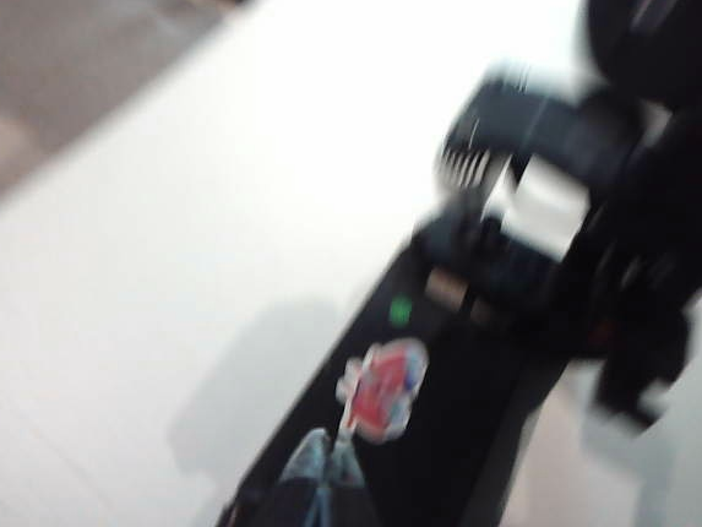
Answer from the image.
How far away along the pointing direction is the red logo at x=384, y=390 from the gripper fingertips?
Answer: 117 mm
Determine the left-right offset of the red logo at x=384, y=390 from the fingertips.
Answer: 9 mm right
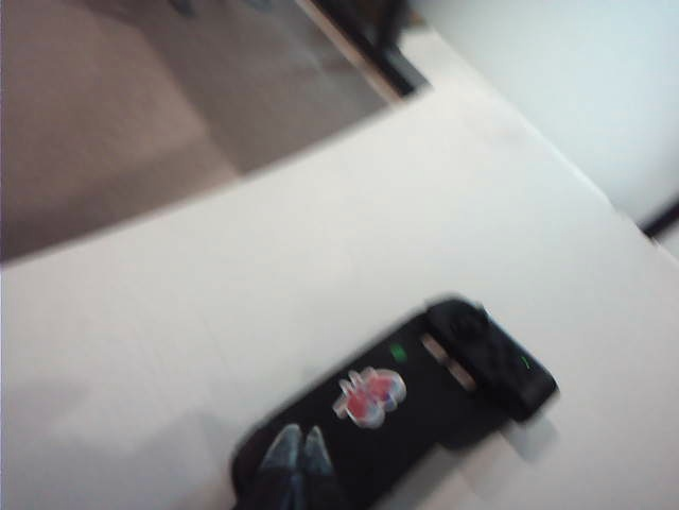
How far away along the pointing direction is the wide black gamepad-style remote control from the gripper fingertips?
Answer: 156 mm
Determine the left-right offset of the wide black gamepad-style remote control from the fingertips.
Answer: 37 mm right
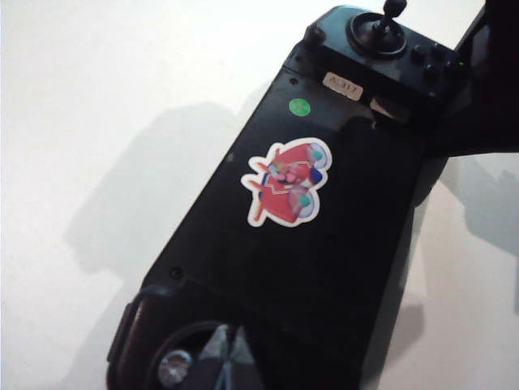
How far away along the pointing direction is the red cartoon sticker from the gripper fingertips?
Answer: 66 mm
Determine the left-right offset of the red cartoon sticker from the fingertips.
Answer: 16 mm right
